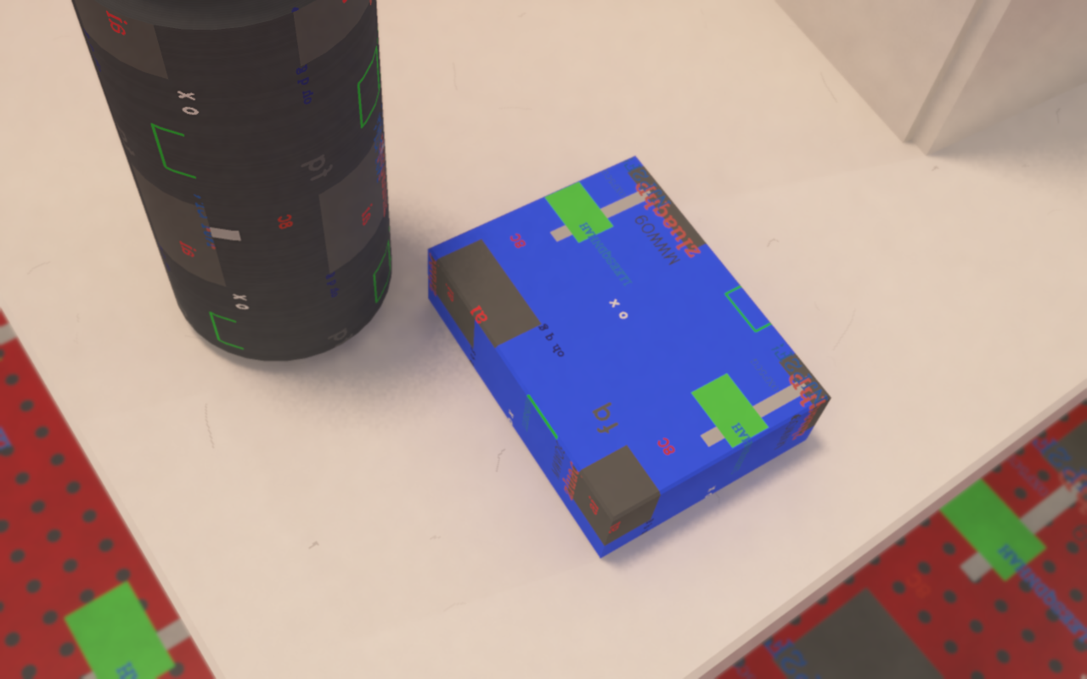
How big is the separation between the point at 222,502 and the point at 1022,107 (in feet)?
0.941

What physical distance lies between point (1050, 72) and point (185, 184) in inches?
11.02

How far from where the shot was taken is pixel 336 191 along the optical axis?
275 millimetres

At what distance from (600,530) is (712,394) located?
0.045 meters

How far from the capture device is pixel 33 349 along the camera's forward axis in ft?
1.078

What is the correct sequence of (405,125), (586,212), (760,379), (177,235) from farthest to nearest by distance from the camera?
(405,125) → (586,212) → (760,379) → (177,235)

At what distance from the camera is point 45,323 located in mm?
333

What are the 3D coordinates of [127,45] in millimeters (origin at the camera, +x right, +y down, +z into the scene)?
(-79, -56, 227)

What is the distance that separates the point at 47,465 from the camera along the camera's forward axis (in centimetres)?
98.0

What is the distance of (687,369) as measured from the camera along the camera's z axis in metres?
0.310

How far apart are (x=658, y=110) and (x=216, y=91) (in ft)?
0.619

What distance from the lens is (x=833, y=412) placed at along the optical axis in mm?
337

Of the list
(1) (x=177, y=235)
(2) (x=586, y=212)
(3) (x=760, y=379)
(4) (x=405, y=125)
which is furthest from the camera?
(4) (x=405, y=125)

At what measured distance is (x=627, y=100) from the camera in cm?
39.2

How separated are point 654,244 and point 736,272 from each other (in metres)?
0.041

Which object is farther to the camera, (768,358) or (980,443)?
(980,443)

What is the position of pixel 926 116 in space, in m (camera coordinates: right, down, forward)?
(0.123, -0.071, 0.381)

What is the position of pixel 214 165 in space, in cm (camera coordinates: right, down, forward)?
(-7.0, -3.7, 25.3)

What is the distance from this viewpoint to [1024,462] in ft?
3.447

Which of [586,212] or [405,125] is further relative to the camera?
[405,125]

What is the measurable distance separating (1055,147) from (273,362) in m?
0.263

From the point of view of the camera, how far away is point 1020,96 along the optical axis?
1.282 feet
